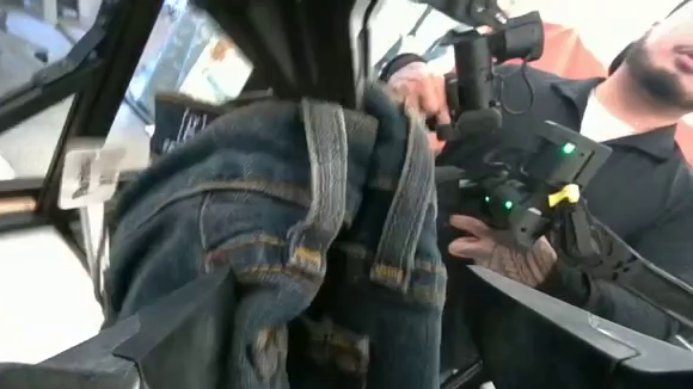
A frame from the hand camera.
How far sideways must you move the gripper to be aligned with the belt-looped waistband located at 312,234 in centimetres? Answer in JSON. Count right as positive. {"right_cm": -1.1}
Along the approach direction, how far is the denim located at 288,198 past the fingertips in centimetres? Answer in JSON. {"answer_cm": 1.0}
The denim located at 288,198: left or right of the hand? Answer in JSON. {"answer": "left"}
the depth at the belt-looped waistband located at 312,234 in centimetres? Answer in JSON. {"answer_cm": 10.7}
